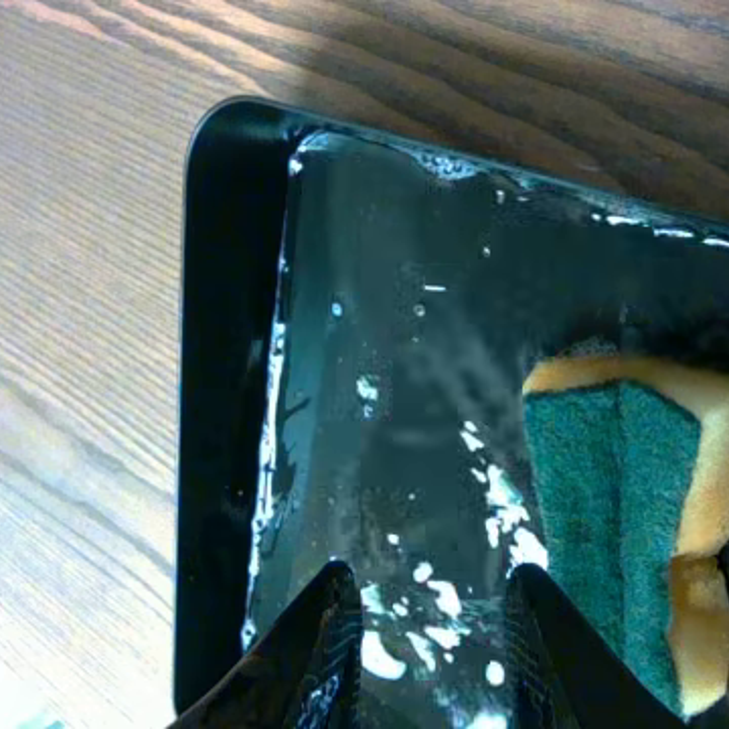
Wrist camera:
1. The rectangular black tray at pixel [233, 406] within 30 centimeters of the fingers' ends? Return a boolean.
True
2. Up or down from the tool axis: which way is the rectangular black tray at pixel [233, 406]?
Down
